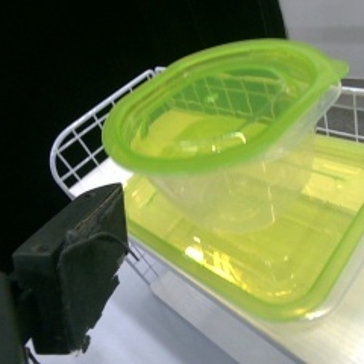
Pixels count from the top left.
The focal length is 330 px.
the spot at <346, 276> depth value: 12.5 cm
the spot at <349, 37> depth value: 151.2 cm
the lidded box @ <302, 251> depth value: 14.5 cm
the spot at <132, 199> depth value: 21.9 cm
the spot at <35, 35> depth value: 107.7 cm
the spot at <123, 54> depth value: 129.7 cm
